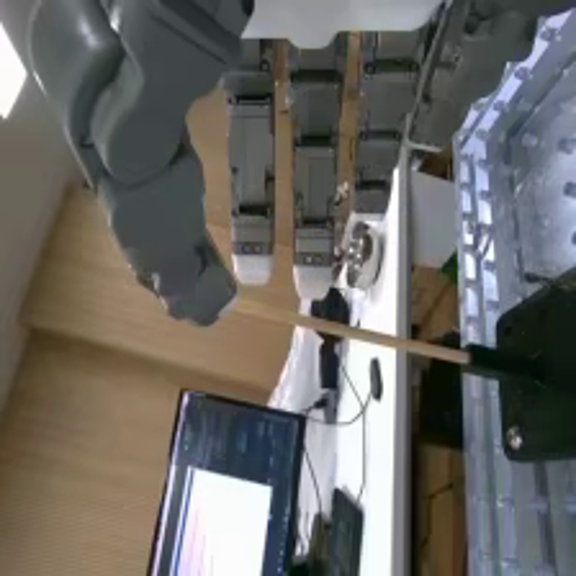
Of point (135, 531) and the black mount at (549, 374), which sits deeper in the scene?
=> Point (135, 531).
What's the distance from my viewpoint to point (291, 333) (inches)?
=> Approximately 104.0 inches.
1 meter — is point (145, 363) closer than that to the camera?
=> No.
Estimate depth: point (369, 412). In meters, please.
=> Approximately 0.666 meters.
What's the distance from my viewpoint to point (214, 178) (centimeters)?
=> Approximately 326.9 centimeters.
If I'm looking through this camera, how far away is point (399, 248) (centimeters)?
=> Approximately 64.3 centimeters.
